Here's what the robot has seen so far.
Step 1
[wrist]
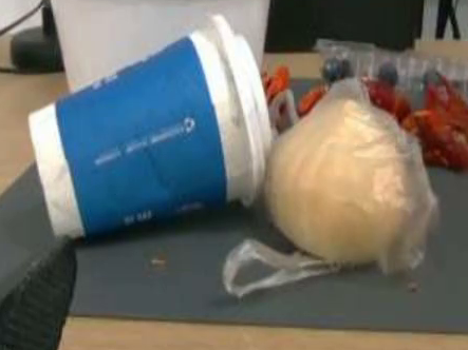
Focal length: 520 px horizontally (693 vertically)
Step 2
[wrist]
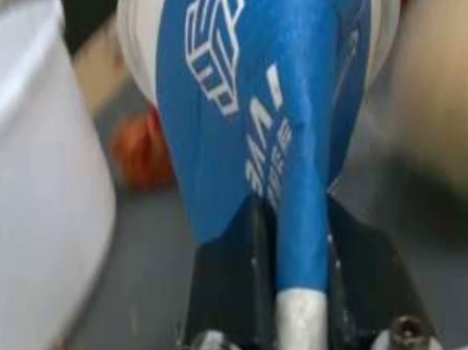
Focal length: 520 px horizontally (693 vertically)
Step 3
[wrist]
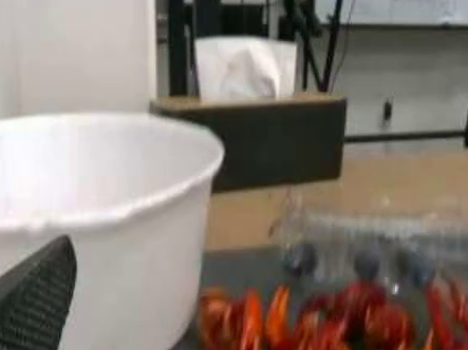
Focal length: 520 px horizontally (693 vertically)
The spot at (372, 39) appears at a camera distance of 277.0 cm.
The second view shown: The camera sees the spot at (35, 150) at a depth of 22.4 cm.
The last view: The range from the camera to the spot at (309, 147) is 62.5 cm.
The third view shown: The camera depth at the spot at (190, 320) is 35.8 cm.
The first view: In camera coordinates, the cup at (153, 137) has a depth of 27.6 cm.
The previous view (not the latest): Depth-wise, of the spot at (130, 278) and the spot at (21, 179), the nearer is the spot at (21, 179).
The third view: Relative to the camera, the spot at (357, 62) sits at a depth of 278.7 cm.
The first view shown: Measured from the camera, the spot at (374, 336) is 22.4 cm away.
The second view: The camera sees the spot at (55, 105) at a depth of 23.9 cm.
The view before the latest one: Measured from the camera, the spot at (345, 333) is 9.4 cm away.
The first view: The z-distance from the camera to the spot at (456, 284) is 25.3 cm.
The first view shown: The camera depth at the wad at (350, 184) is 25.4 cm.
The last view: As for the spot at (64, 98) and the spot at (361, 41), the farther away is the spot at (361, 41).
